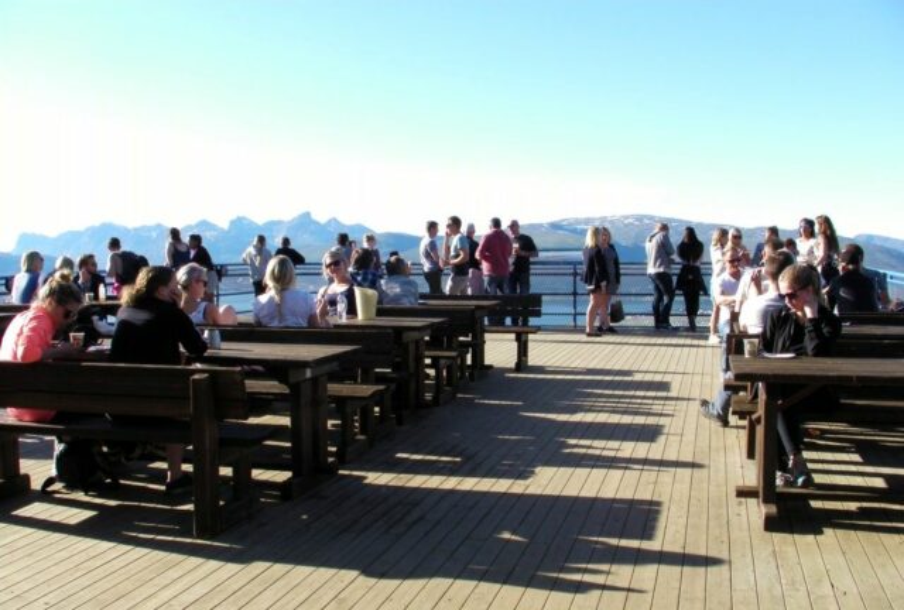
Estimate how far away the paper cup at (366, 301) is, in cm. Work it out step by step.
Edge pixels: (366, 287), (366, 320)
Actual span ~ 27.8 cm
Apparent span = 320 - 287 = 33 px
Focal length ~ 920 px
Depth = focal length * actual span / apparent span = 920 * 27.8 / 33 = 775.0 cm
